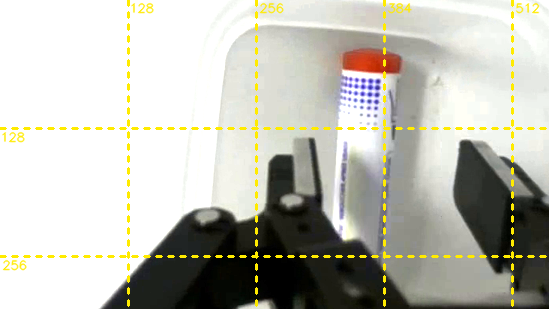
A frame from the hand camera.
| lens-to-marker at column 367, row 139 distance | 0.19 meters |
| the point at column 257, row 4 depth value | 0.19 meters |
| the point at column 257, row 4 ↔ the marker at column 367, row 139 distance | 0.06 meters |
